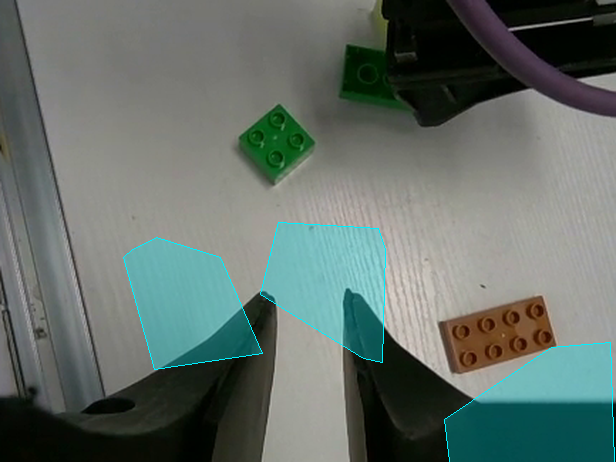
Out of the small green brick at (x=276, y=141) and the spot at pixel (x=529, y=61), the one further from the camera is the small green brick at (x=276, y=141).
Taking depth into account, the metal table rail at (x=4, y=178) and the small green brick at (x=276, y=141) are 159 mm apart.
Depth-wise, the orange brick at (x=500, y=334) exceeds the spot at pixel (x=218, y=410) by 244 mm.
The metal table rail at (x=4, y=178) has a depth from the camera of 329 mm.
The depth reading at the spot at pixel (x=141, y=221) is 325 mm.
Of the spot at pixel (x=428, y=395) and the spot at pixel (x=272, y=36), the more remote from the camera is the spot at pixel (x=272, y=36).
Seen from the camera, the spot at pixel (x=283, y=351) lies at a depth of 320 mm.
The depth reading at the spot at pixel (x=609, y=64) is 223 mm.
